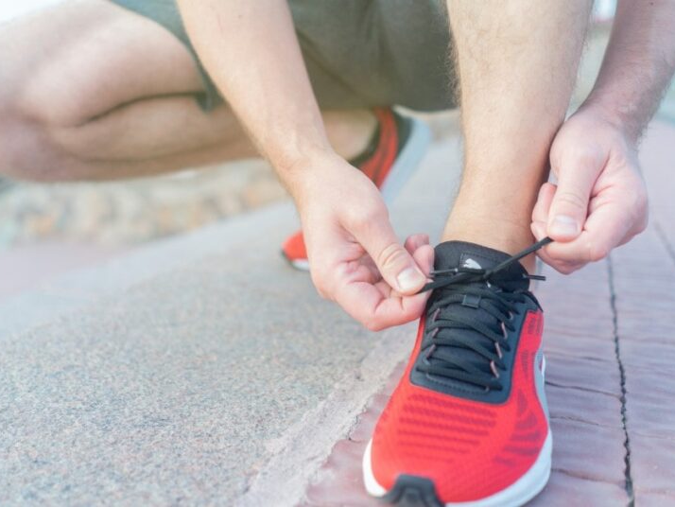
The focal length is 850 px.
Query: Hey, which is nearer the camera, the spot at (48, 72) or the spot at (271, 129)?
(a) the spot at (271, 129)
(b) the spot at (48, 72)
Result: (a)
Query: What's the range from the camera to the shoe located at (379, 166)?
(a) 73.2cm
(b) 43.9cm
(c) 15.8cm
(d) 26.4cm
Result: (a)
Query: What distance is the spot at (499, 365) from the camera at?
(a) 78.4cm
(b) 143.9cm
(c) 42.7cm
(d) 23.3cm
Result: (c)
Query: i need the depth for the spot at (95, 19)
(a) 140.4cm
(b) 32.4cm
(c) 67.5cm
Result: (c)
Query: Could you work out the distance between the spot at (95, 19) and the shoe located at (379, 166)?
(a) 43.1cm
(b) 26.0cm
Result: (b)
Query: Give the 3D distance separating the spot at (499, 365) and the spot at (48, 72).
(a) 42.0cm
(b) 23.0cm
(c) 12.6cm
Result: (a)
